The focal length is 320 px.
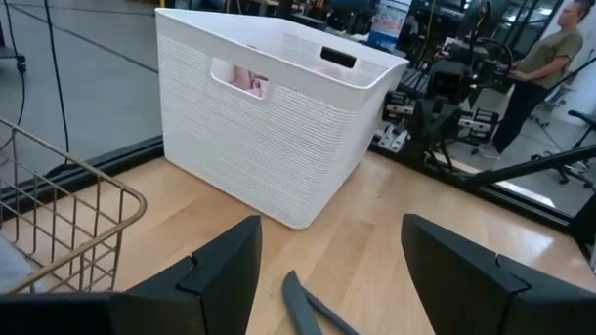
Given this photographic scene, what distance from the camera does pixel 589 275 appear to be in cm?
53.0

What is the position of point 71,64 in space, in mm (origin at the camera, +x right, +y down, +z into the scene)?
(-2090, -948, 2917)

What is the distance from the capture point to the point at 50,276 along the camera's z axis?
11.72 inches

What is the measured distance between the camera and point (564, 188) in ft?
10.556

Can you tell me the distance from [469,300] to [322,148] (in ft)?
0.969

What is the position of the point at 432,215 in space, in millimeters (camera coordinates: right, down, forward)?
(244, 87, 570)

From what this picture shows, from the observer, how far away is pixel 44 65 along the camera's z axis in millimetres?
2737

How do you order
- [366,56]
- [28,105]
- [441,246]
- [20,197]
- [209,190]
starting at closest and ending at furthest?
[441,246]
[20,197]
[209,190]
[366,56]
[28,105]

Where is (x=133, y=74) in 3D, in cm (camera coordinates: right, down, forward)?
(-162.3, -91.5, 311.9)

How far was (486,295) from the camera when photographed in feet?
0.210

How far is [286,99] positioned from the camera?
13.89 inches

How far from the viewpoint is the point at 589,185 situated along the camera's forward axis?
3.475 meters

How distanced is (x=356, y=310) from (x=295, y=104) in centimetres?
23.9

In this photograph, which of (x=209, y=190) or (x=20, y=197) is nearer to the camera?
(x=20, y=197)

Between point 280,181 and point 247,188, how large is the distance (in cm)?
6.0

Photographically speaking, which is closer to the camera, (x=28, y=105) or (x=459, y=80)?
(x=459, y=80)

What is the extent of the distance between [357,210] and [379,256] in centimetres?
10.1

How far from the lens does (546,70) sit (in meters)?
3.126

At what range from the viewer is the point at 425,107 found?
52.6cm

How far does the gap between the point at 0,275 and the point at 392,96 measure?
54.6 cm

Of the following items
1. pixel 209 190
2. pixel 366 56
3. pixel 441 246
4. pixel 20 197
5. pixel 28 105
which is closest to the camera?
pixel 441 246

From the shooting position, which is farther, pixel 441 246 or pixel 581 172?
pixel 581 172

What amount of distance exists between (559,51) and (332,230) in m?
3.842
